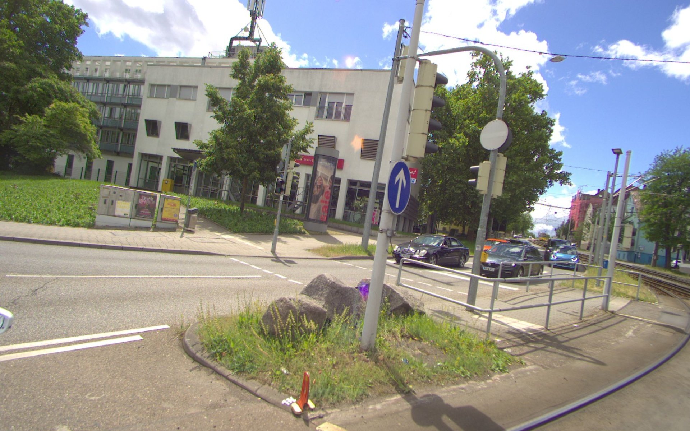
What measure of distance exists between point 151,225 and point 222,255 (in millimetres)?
4967

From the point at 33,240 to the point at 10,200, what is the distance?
31.8 ft

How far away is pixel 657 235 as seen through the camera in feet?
147

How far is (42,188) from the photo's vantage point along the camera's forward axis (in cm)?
2214

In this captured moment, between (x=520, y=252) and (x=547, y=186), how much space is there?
56.6 ft

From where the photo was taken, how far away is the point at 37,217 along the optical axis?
13.1 meters

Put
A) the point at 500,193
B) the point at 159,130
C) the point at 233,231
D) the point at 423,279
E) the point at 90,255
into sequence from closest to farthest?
the point at 500,193 → the point at 90,255 → the point at 423,279 → the point at 233,231 → the point at 159,130

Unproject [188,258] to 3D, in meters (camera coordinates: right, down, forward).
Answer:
(-4.55, 0.91, 10.21)

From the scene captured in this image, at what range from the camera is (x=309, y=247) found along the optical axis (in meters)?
15.9

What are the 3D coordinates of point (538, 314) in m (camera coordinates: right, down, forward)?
(4.11, 1.84, 7.61)

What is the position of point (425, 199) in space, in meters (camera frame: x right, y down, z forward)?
(10.10, -3.17, 45.38)

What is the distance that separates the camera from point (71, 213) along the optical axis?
565 inches

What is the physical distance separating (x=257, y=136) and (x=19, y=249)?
47.6 feet

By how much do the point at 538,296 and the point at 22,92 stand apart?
37.5 meters

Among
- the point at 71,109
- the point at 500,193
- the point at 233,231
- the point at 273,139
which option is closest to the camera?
the point at 500,193

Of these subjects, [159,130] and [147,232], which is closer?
[147,232]

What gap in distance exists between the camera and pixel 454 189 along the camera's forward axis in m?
30.8

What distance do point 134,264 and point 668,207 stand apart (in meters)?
56.0

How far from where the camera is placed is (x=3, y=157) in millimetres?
29363

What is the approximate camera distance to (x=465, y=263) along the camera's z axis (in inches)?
679

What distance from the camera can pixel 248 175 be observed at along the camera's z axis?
19.3 meters

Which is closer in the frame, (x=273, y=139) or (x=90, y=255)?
(x=90, y=255)

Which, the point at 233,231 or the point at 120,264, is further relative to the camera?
the point at 233,231
